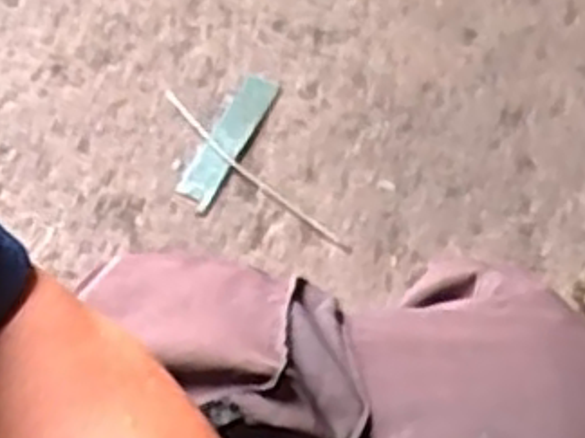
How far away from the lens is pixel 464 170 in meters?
0.95

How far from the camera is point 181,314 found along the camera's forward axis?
42.9 cm

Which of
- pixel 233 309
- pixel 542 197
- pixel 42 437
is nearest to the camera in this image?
pixel 42 437

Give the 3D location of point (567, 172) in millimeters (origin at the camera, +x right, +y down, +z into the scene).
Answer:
(228, -39, 938)

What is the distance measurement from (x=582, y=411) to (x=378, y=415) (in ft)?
0.22

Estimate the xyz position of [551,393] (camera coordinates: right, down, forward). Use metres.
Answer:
(0.086, 0.058, 0.375)

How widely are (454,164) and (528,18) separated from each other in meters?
0.17

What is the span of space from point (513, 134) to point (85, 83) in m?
0.37

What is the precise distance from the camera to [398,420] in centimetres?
38.1

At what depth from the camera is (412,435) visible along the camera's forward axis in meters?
0.38

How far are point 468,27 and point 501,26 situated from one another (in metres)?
0.03

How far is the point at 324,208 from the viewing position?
0.94 m

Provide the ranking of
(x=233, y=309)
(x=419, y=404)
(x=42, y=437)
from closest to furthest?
(x=42, y=437)
(x=419, y=404)
(x=233, y=309)

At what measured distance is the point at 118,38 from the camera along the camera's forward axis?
101.3 centimetres

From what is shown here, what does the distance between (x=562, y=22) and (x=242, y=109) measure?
0.30m

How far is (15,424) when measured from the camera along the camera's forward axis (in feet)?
1.13

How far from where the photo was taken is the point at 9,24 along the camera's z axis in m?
1.02

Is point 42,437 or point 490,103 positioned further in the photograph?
point 490,103

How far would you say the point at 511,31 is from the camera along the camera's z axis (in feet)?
3.32

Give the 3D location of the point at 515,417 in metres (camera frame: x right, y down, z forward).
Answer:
(0.074, 0.066, 0.373)

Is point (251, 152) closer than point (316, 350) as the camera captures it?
No

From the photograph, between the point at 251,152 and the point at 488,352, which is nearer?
the point at 488,352

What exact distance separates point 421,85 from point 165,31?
9.15 inches
